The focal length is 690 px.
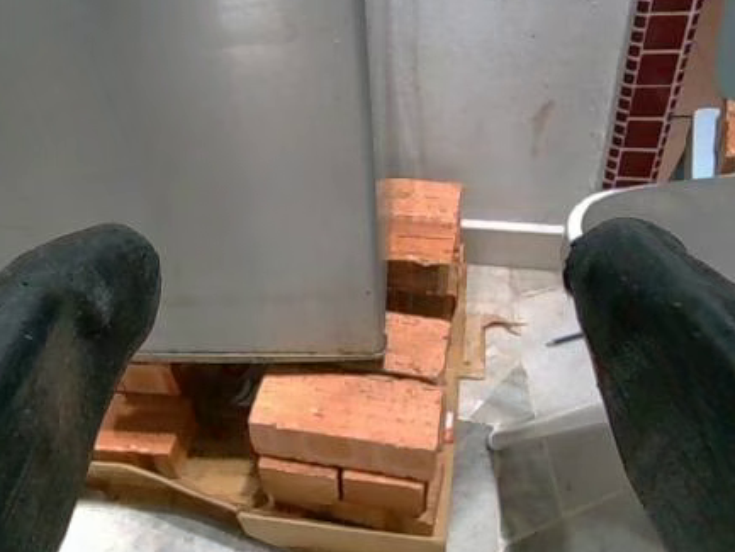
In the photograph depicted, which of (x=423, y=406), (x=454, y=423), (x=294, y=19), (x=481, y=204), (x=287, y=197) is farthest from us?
(x=481, y=204)

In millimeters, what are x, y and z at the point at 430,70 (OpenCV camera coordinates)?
(89, -295, 976)

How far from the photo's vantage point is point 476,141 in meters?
1.038

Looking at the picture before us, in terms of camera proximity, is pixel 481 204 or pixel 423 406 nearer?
pixel 423 406

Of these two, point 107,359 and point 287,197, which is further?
point 287,197

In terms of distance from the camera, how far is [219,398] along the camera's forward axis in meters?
1.006

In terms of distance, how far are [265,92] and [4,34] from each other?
0.745ft

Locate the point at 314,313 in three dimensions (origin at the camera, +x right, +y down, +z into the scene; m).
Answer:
(-0.059, 0.040, 0.748)

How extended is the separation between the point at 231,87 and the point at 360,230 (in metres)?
0.189

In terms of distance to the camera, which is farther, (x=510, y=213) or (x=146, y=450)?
(x=510, y=213)

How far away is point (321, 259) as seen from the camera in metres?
0.696

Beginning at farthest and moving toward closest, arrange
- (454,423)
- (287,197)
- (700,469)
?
(454,423) → (287,197) → (700,469)

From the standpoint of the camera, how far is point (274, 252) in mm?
690

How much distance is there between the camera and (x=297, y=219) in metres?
0.662

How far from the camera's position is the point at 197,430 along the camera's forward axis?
0.962 m

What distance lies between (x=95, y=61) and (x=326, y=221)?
0.838 feet

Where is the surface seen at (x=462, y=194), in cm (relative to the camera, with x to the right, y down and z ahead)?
(14.1, -12.4, 104.8)

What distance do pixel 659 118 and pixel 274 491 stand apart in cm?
70.7

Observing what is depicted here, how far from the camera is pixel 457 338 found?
1.003 meters

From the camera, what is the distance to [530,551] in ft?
2.754

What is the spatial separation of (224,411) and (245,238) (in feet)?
1.314

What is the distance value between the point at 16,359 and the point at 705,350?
0.069 meters

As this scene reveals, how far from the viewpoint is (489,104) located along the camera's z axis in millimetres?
997
